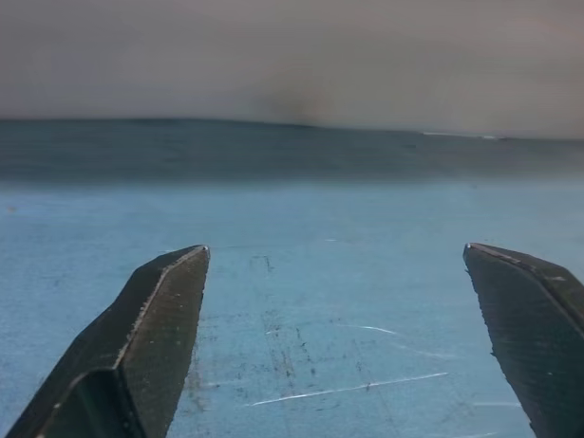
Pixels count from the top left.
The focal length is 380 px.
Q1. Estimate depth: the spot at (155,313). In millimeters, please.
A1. Depth: 73 millimeters.

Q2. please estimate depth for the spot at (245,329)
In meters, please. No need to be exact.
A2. The camera is 0.20 meters from the spot at (245,329).

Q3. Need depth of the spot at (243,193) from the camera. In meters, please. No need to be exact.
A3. Maybe 0.34 meters.

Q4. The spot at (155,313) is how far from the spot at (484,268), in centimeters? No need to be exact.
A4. About 8 centimeters apart.

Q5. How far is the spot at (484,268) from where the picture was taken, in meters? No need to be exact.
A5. About 0.09 meters from the camera.

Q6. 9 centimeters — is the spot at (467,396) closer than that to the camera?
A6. nope

